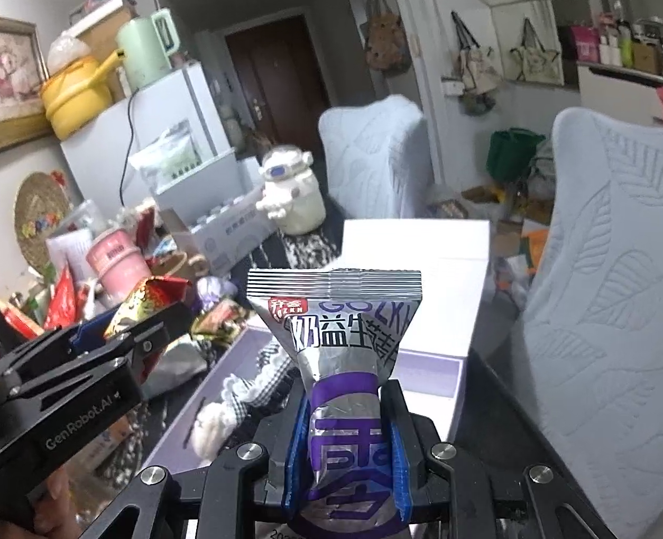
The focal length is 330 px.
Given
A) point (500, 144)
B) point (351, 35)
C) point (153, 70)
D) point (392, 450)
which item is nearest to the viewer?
point (392, 450)

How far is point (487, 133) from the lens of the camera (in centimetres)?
175.6

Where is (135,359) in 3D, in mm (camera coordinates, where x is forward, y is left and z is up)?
(119, 86, -37)

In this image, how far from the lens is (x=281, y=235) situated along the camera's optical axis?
0.641 meters

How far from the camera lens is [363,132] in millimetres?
631

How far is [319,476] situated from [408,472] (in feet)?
0.081

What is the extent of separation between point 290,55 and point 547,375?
3.808 metres

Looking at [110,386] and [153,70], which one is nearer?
[110,386]

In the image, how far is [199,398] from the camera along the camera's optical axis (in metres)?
0.269

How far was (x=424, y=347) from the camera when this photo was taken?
0.796 ft

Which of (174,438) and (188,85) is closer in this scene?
(174,438)

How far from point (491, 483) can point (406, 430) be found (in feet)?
0.098

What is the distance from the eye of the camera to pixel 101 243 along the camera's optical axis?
38.5 cm

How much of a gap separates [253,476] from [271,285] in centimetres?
6.6

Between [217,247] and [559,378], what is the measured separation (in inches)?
23.21

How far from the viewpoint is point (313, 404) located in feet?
0.297

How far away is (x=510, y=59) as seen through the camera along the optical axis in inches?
60.65

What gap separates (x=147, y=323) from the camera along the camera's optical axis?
0.143 metres

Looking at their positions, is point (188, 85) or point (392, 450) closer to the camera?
point (392, 450)

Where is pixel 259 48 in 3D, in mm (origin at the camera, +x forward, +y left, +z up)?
(2963, 813, 2478)

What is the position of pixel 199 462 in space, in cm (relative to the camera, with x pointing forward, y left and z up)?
(25.7, 13.1, -18.2)

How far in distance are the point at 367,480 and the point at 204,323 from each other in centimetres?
35.9

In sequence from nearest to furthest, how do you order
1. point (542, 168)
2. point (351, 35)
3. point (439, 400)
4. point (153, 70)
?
1. point (439, 400)
2. point (153, 70)
3. point (542, 168)
4. point (351, 35)
